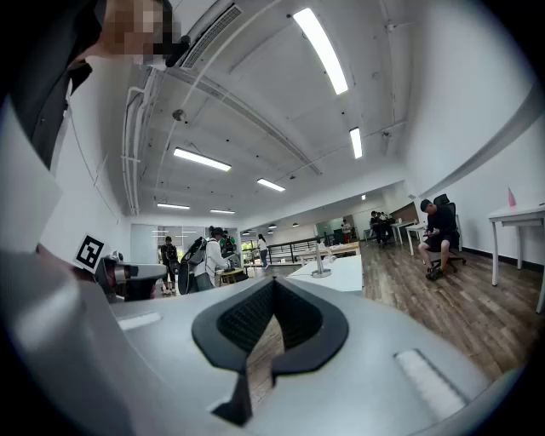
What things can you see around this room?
I can see a dark gripper, white tables, several people, office chairs, ceiling lights, a black-and-white square marker and a wood-look floor.
From where the camera is, is the point at column 200, row 280 the more distant one compared to the lamp near column 320, row 261? Return a boolean.
true
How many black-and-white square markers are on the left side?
Just one.
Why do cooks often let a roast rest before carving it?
Resting helps the meat hold on to its juices when it is sliced.
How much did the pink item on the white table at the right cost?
Can't tell from the photo.
Find the distance between the point at column 200, row 165 and the camera.
3.50 m
